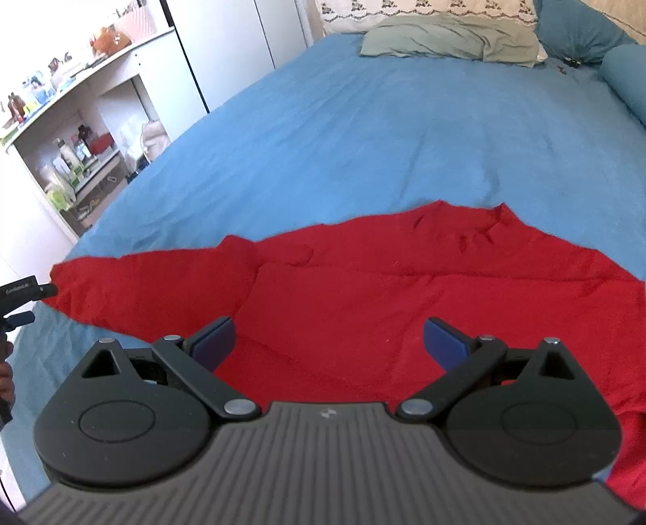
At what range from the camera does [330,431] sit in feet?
0.170

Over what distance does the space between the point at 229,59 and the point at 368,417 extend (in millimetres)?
1157

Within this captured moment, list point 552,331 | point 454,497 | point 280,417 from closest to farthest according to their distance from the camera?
point 454,497, point 280,417, point 552,331

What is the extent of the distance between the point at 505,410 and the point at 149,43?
1.019 m

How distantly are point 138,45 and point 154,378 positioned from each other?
0.942m

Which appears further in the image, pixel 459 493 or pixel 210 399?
pixel 210 399

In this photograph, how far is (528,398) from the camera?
5.3 centimetres

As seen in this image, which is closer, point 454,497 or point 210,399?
point 454,497

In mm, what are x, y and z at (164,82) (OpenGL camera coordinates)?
(-487, 527, -676)

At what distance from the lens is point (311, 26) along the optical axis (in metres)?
1.163

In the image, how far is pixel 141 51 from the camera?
0.573m

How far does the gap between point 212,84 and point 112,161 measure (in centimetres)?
47.0

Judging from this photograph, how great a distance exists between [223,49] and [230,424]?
1143 millimetres

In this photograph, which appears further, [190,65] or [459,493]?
[190,65]

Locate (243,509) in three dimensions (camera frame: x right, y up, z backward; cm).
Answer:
(-1.3, -3.8, -3.2)

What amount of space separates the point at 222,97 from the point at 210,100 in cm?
5.3

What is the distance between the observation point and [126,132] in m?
0.866

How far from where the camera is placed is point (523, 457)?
0.123ft

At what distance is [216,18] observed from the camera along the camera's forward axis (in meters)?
0.732

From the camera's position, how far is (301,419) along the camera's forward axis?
0.055 m

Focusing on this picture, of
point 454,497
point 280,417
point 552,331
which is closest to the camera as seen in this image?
point 454,497

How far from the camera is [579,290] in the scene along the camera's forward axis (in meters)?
0.226

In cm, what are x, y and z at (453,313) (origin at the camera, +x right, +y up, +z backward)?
(11.2, -4.9, -25.0)
